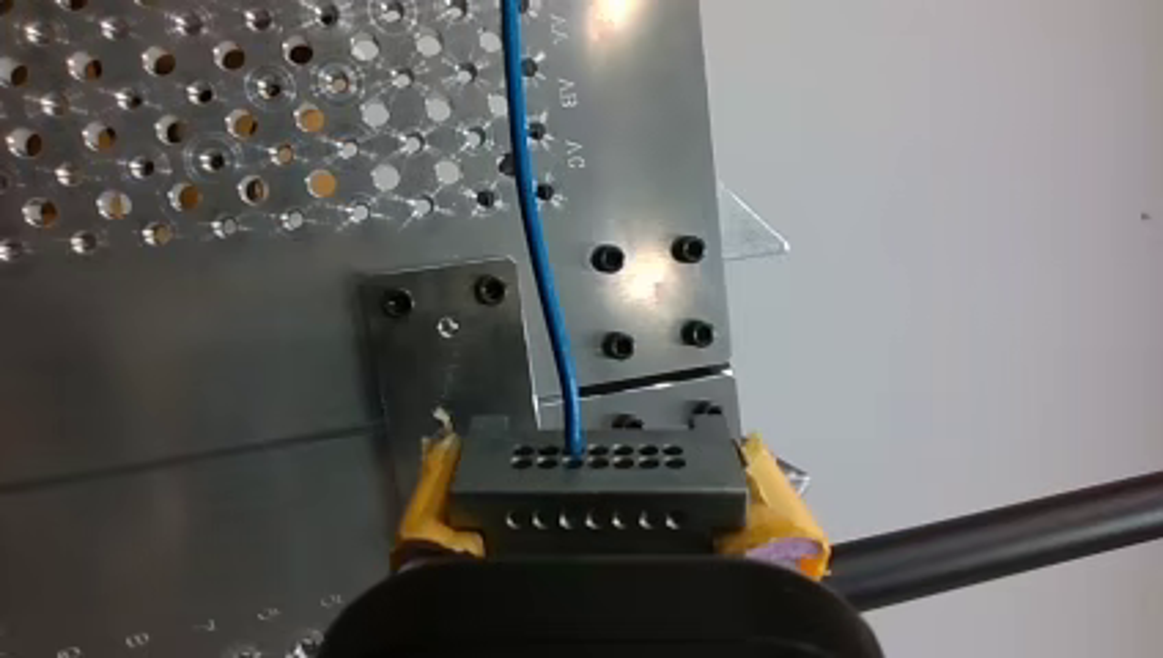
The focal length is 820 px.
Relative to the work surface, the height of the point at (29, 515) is 0.0 centimetres.
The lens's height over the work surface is 27.6 centimetres.
